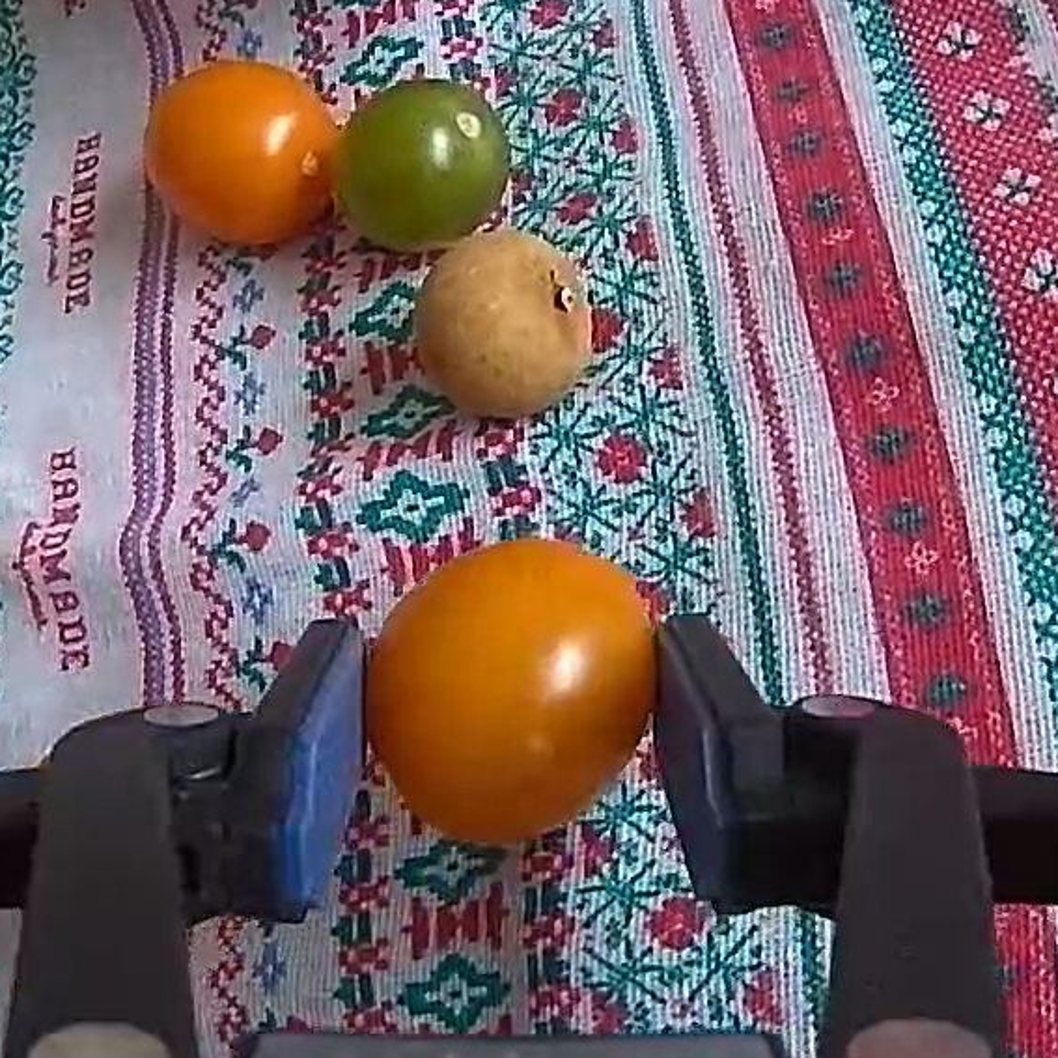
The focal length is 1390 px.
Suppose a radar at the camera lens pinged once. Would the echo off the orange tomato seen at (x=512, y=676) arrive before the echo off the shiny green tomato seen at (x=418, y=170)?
Yes.
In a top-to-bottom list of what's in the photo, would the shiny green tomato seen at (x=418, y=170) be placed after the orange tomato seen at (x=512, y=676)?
No.
